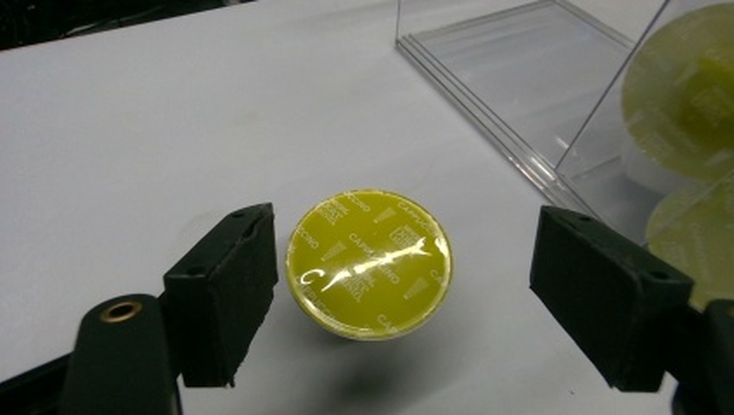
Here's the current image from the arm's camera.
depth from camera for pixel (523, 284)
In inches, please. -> 8.9 in.
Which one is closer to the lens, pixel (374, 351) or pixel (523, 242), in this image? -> Pixel (374, 351).
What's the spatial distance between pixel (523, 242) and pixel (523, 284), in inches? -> 1.2 in.
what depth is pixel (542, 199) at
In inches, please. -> 10.9 in.
